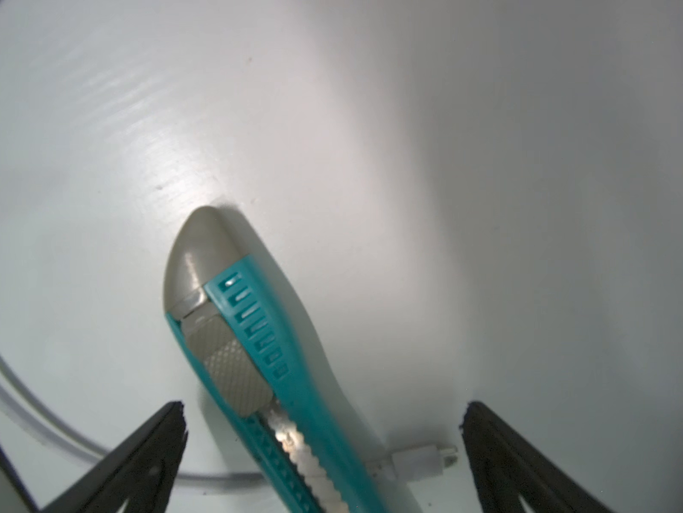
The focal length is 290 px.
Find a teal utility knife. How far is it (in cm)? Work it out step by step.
Position in the image: (231, 326)
Endpoints: (215, 401), (302, 355)
Size in the image = √((302 - 215)² + (401 - 355)²) = 98 px
True size ≈ 3.3 cm
Depth = focal length · true size / size in the image = 290 · 3.3 / 98 = 9.8 cm
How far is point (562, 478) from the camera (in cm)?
6.4
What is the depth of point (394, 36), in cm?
8.8
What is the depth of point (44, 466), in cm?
11.3
